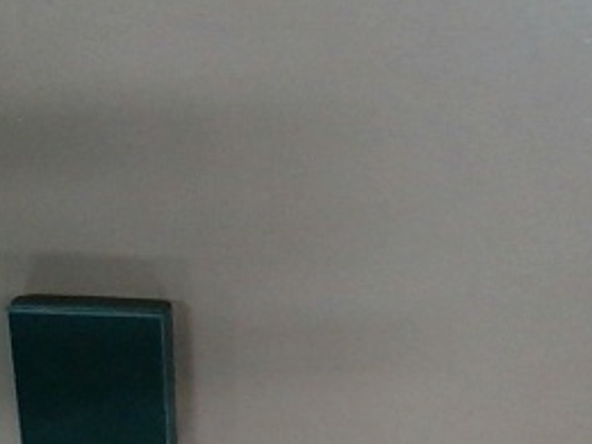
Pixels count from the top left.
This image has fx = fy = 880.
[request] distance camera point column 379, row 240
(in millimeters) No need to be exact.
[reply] About 396 mm.
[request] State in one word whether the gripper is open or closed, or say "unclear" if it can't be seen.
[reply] Unclear
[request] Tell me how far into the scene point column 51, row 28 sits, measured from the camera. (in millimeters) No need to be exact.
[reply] Estimated at 395 mm.
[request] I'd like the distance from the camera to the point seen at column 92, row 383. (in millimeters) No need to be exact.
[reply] Roughly 410 mm.
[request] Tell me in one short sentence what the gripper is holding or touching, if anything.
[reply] I can't make out a gripper in view, so I can't tell whether it is holding or touching anything.
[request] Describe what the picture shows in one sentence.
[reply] A dark teal, flat-faced rectangular object sits at the lower left, partly cut off by the bottom edge, against a plain greyish surface.
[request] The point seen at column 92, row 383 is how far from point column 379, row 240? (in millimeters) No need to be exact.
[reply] Roughly 146 mm in a straight line.
